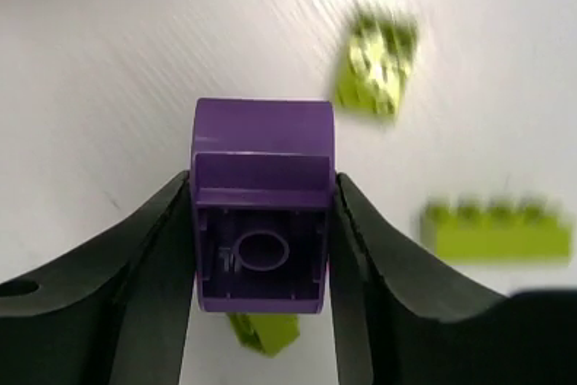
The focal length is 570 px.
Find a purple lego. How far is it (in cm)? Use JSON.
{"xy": [261, 153], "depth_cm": 12.7}
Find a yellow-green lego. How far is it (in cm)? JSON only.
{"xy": [471, 231], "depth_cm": 26.2}
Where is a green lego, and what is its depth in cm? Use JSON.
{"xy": [264, 333], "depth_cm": 26.2}
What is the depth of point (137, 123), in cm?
28.9
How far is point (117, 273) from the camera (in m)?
0.082
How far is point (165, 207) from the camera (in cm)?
11.6
